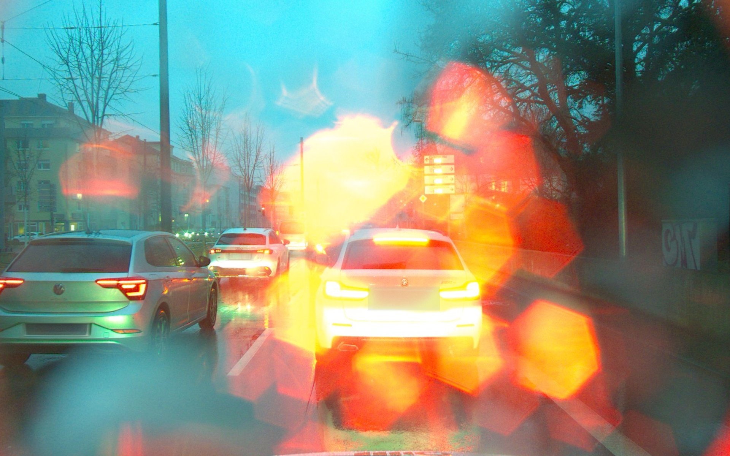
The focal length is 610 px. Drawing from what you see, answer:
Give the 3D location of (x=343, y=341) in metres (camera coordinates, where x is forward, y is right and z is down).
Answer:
(6.04, -0.27, 1.10)

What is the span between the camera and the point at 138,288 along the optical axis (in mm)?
6204

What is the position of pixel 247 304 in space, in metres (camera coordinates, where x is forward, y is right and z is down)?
(15.50, -3.11, 1.94)

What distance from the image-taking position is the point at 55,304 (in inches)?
236

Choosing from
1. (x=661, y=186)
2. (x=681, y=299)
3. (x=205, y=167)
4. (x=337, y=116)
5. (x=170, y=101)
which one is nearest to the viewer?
(x=681, y=299)

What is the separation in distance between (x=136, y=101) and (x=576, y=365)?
38.3ft

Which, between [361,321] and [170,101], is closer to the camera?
[361,321]

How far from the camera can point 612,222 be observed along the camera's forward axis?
578 inches

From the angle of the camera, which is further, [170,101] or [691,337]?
[170,101]

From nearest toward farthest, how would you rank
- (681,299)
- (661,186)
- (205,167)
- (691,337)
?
(691,337)
(681,299)
(661,186)
(205,167)

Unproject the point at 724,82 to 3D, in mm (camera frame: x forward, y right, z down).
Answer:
(8070, 4653, -1777)

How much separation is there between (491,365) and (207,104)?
20.6 metres

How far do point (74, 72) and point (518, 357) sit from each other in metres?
11.3

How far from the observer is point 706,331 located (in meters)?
8.31

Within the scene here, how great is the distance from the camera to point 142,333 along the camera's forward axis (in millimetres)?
6148

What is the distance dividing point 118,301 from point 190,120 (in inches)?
757

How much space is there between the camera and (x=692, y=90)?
945cm

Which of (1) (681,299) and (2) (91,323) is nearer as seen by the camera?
(2) (91,323)

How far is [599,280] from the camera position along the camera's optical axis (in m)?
11.9

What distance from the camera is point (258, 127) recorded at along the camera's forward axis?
34001 millimetres

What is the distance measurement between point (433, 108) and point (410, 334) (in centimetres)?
2493

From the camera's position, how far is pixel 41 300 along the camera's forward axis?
236 inches

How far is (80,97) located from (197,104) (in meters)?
10.3
